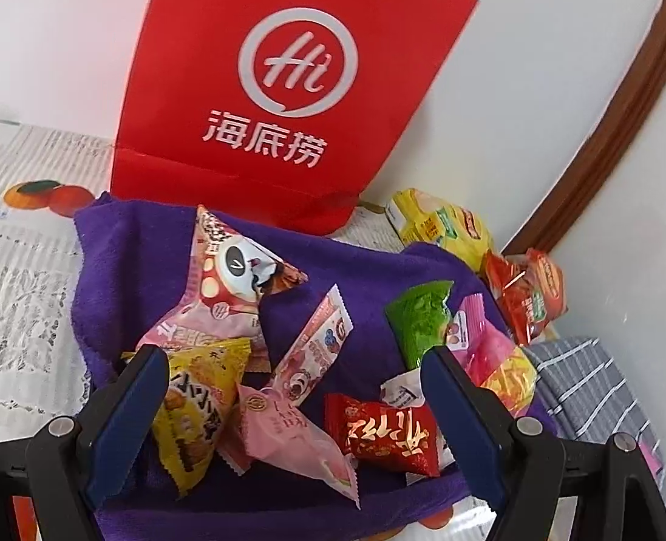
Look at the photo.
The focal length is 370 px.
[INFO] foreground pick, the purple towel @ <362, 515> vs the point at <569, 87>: purple towel @ <362, 515>
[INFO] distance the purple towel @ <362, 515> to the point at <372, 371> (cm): 12.5
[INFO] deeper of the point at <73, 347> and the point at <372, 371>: point at <372, 371>
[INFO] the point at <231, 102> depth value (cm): 23.7
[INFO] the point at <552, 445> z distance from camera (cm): 6.7
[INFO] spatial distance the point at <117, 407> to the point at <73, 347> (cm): 13.3
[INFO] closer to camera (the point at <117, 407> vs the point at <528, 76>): point at <117, 407>
